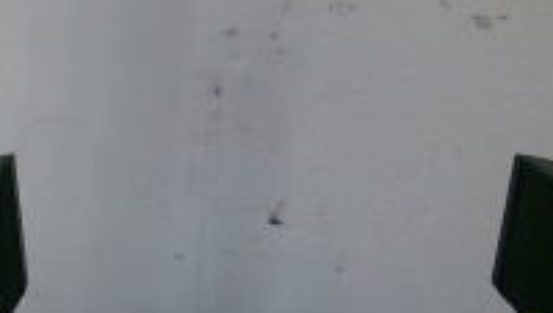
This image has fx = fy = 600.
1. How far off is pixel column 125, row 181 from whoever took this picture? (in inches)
13.0
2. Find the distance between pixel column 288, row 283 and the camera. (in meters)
0.328
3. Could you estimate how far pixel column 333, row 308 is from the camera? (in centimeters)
32.7
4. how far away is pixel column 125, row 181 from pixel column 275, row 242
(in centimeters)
9.0
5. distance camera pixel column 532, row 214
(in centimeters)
10.5
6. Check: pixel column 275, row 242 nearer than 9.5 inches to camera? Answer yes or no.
no
